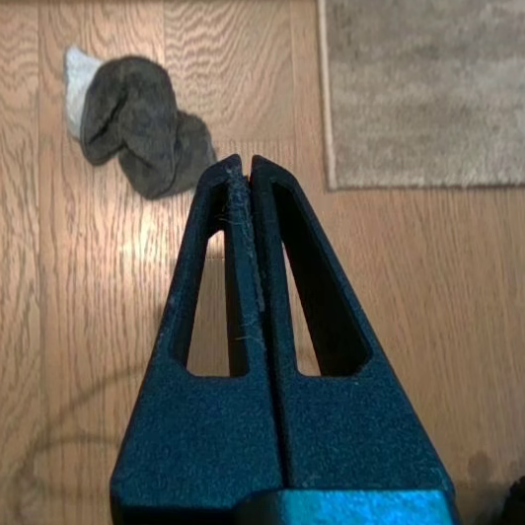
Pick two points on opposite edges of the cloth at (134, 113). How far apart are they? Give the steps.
Physical span ~ 10.6 cm
Endpoints: (82, 153), (172, 86)
Span in the image = sqrt((172 - 82)**2 + (153 - 86)**2) = 112 px
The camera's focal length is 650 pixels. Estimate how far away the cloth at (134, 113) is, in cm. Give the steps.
Depth = focal length * physical span / span in the image = 650 * 10.6 / 112 = 61.5 cm
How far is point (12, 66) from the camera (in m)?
0.641
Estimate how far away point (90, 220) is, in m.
0.633
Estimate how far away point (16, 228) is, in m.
0.631
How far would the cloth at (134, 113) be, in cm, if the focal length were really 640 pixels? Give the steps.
Depth = focal length * physical span / span in the image = 640 * 10.6 / 112 = 60.6 cm
